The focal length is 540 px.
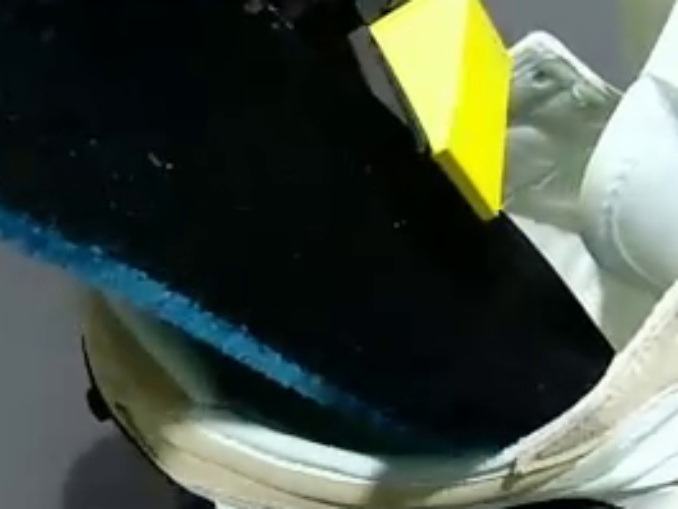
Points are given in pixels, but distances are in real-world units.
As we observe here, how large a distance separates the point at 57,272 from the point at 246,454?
0.206 metres

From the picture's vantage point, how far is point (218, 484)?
0.107 meters

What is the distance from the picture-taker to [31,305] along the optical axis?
247 millimetres

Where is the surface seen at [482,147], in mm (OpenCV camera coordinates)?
(22, -18, 83)

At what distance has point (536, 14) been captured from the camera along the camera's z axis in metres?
0.372

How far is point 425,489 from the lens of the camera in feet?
0.334

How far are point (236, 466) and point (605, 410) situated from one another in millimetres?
76

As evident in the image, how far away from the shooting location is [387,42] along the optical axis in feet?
0.293

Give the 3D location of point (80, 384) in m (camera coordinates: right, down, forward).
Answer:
(-0.114, 0.052, 0.213)

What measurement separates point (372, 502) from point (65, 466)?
0.491ft

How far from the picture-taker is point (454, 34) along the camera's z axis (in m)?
0.087

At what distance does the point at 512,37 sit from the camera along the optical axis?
0.348m

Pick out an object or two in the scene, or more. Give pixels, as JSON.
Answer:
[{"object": "insole", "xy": [67, 116]}]

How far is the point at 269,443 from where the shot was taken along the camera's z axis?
100 millimetres
